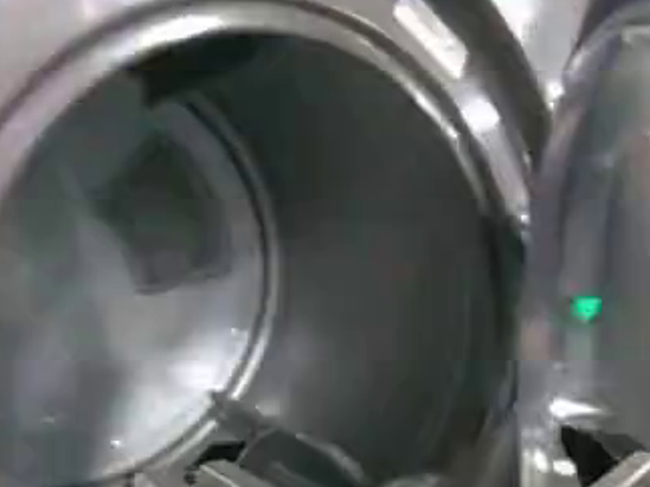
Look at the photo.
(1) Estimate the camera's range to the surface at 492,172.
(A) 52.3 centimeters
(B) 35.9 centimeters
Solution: (A) 52.3 centimeters
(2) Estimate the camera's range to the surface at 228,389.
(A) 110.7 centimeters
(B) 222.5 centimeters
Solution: (A) 110.7 centimeters
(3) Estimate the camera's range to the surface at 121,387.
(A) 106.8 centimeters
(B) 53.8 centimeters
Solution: (A) 106.8 centimeters
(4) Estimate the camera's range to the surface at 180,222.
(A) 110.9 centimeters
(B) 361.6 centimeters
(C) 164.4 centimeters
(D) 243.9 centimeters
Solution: (A) 110.9 centimeters
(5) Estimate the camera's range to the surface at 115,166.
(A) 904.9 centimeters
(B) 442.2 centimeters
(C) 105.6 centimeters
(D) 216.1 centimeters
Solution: (C) 105.6 centimeters
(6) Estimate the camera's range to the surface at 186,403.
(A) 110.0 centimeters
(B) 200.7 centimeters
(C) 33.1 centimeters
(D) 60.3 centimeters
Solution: (A) 110.0 centimeters
